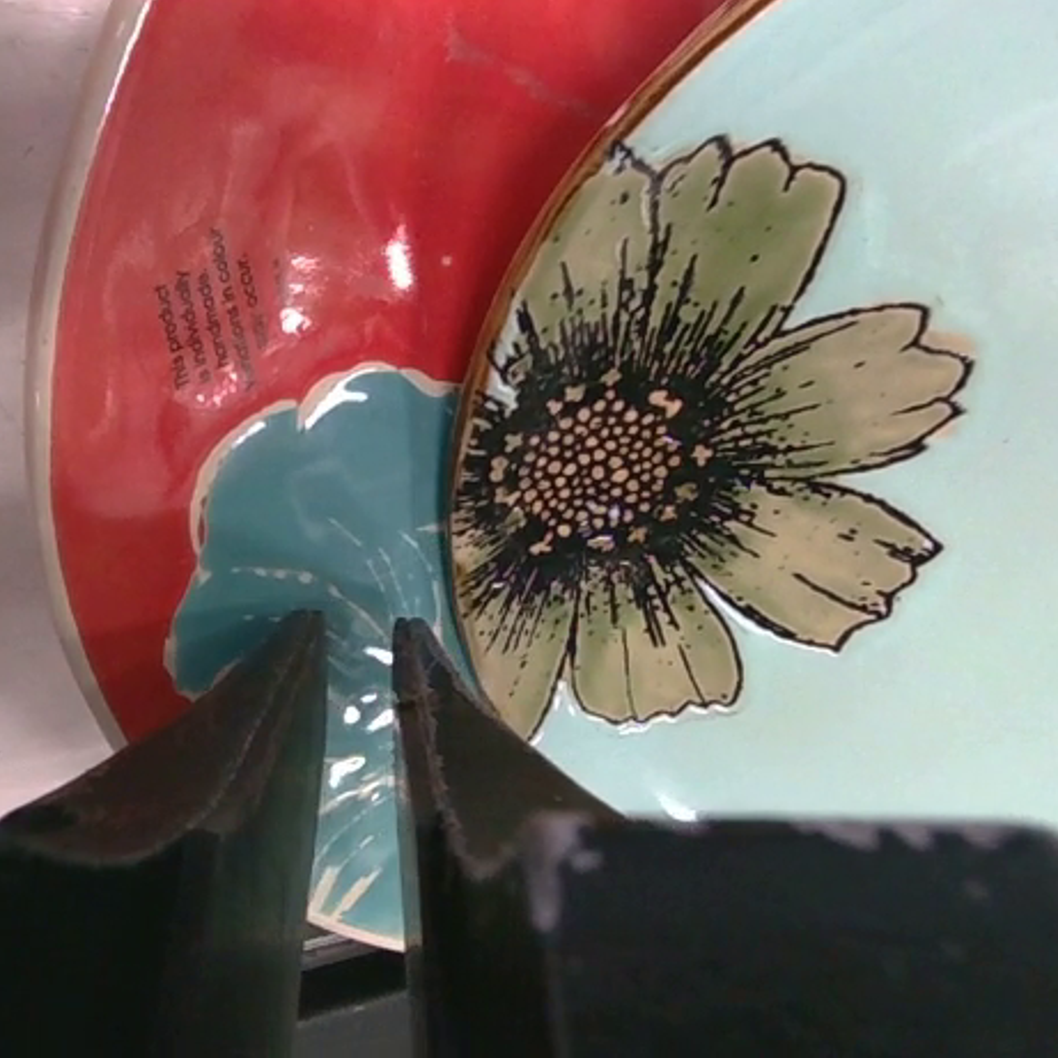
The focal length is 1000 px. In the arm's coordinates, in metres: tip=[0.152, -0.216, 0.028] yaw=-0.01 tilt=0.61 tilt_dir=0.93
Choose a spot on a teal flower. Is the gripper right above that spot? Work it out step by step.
Teal flower: pixel (320, 531)
Going straight down, the gripper lands at: (353, 627)
Error right in the picture: about -0.004 m
Error up in the picture: about 0.016 m
Picture right, in the arm's axes = (cos(yaw), sin(yaw)) = (cos(-0.01), sin(-0.01)) = (1.000, -0.010)
Picture up, in the arm's axes = (-sin(yaw), cos(yaw)) = (0.010, 1.000)
Move = error right * picture right + error up * picture up = -0.004 * (1.000, -0.010) + 0.016 * (0.010, 1.000) = (-0.004, 0.016) m
New position = tip + move = (0.152, -0.216) + (-0.004, 0.016) = (0.148, -0.200) m
Distance to move = sqrt((-0.004)^2 + 0.016^2) = 0.016 m
Lined up (within 0.02 m)? 0.016 < 0.02, so yes
